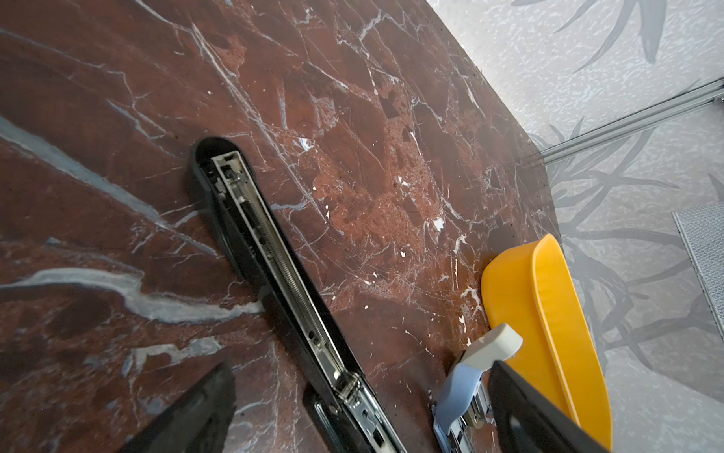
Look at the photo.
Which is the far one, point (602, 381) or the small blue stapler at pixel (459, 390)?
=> Point (602, 381)
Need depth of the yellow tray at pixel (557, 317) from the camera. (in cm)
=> Around 39.2 cm
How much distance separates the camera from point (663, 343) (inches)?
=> Around 22.4 in
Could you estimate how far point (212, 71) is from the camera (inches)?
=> Around 6.4 in
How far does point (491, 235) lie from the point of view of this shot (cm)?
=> Around 39.2 cm
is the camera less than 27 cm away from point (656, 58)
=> No
